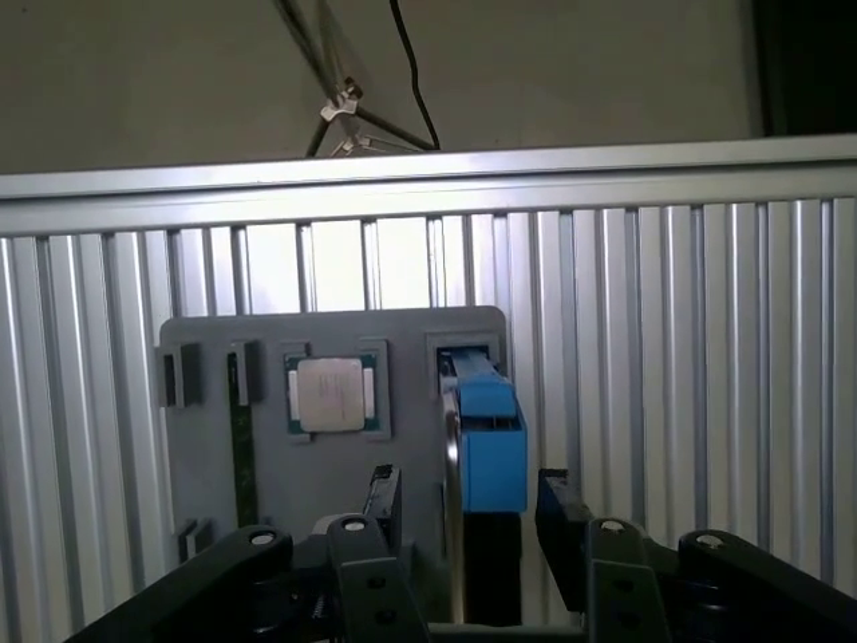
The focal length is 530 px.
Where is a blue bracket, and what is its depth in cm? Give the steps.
Position in the image: (492, 418)
Opposite edges: (463, 433), (525, 427)
Apparent size = sqrt((525 - 463)**2 + (433 - 427)**2) = 62 px
Real size ~ 2.0 cm
Depth = focal length * real size / apparent size = 530 * 2.0 / 62 = 17.1 cm
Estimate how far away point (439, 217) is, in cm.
32.2
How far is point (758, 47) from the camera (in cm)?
111.4
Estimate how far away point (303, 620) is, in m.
0.103
